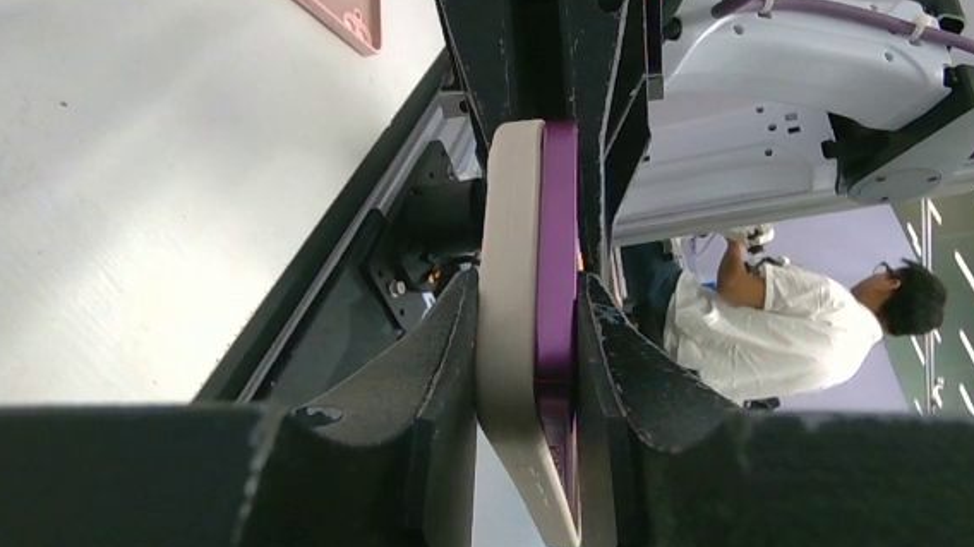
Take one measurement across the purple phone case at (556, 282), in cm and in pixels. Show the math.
Real span ≈ 7.4 cm
Endpoints: (555, 460), (558, 122)
Span in pixels = √((558 - 555)² + (460 - 122)²) = 338 px
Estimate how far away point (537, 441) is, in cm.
12.8
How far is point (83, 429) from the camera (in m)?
0.033
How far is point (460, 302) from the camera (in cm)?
12.1
